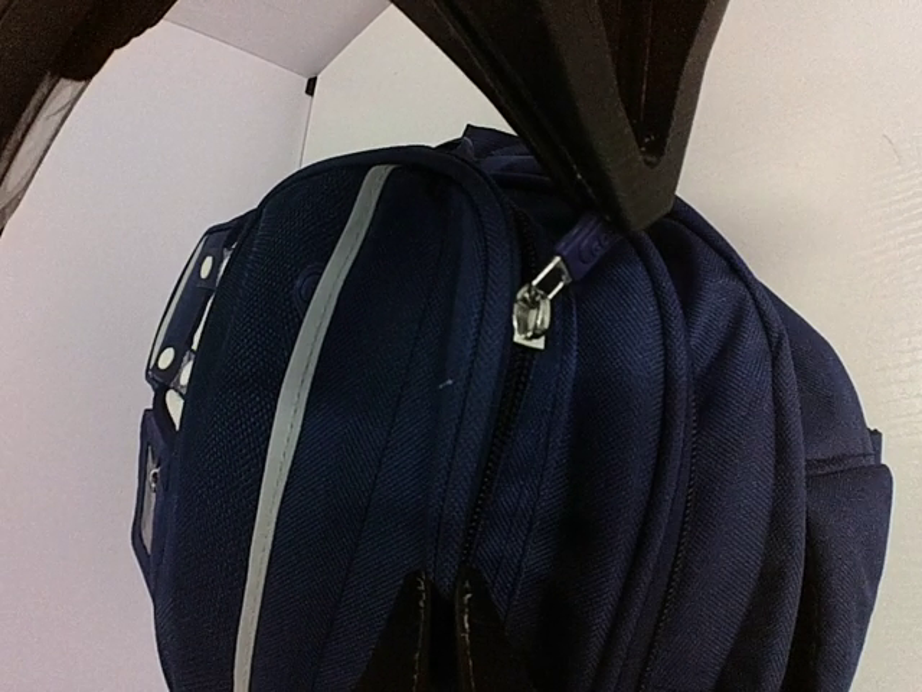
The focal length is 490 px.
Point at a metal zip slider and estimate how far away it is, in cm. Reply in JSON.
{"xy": [584, 245], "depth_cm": 9.3}
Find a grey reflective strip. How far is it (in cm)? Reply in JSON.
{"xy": [298, 375], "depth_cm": 11.1}
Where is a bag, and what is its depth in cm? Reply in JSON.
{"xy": [395, 498], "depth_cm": 10.1}
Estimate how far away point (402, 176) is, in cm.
12.2
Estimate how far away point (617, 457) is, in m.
0.093
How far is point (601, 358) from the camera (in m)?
0.100
